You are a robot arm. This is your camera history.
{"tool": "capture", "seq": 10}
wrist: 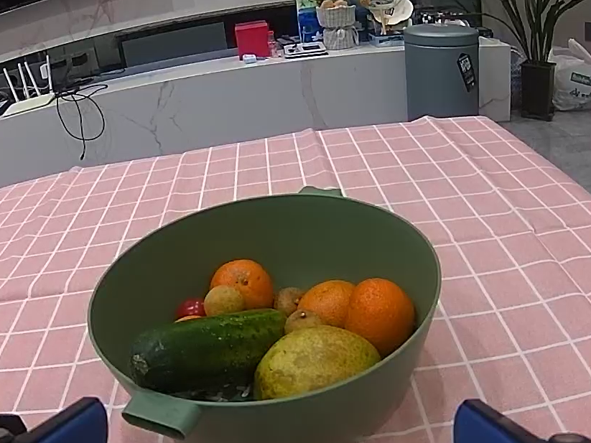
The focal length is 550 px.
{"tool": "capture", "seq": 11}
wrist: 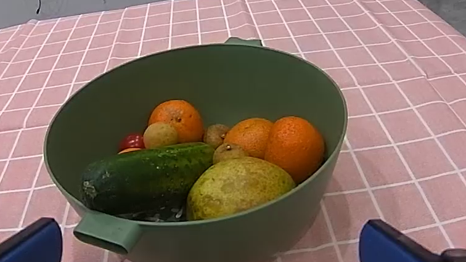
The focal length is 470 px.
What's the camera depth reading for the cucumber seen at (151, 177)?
~27.8 centimeters
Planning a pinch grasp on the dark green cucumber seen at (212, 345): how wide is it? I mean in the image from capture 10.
~3.7 centimeters
